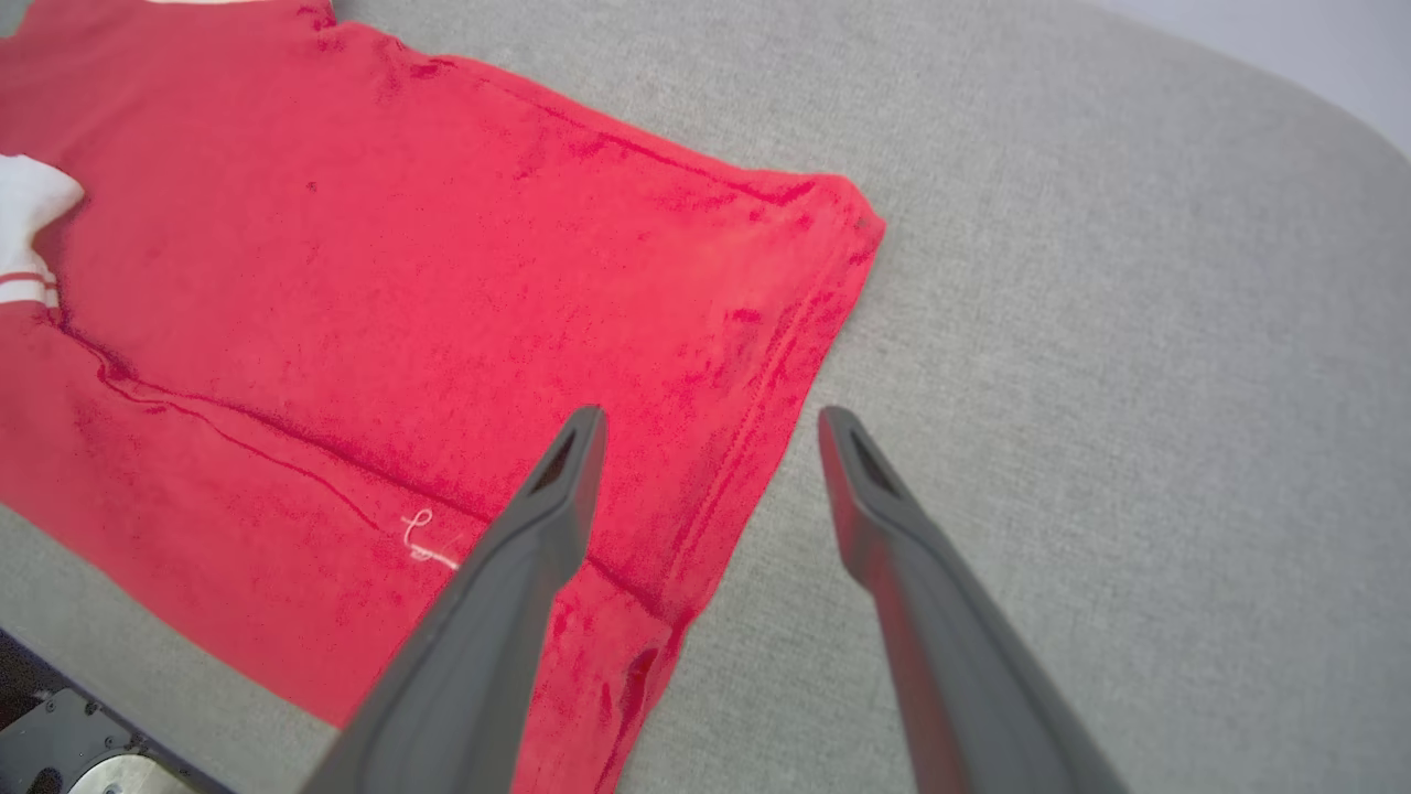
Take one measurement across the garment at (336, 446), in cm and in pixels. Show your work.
True span ≈ 26.1 cm
Opposite edges: (258, 679), (467, 61)
Span in the image = √((467 − 258)² + (679 − 61)²) = 652 px
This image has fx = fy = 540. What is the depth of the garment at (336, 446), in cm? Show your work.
Distance from the camera = focal length × true span / span in the image = 540 × 26.1 / 652 = 21.6 cm
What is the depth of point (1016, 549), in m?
0.19
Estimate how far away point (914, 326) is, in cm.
21.1
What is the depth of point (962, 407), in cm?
20.2
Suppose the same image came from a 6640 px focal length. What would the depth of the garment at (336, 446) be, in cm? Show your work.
Distance from the camera = focal length × true span / span in the image = 6640 × 26.1 / 652 = 265.8 cm
